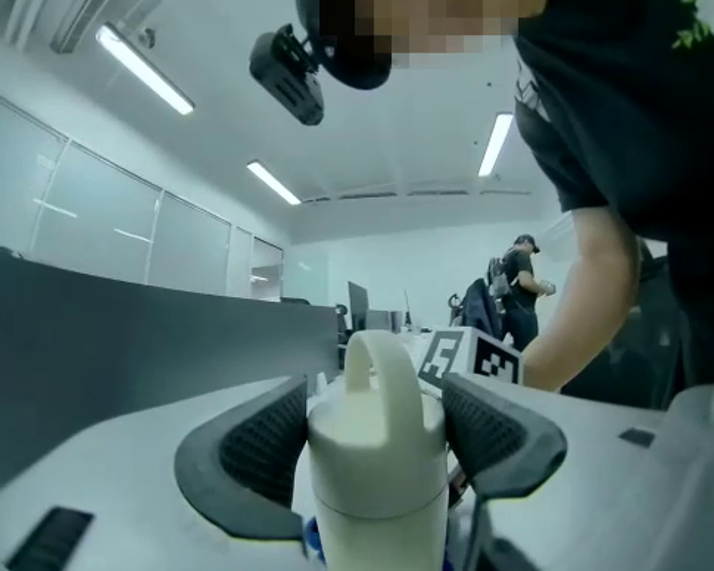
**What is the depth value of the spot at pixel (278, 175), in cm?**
around 375.0 cm

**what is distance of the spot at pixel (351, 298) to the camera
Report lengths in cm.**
around 147.3 cm

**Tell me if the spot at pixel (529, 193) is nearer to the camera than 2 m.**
no

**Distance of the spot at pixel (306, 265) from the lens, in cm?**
around 440.6 cm

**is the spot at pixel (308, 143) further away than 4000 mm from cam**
no

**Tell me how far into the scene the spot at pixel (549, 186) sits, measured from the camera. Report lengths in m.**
around 2.968 m

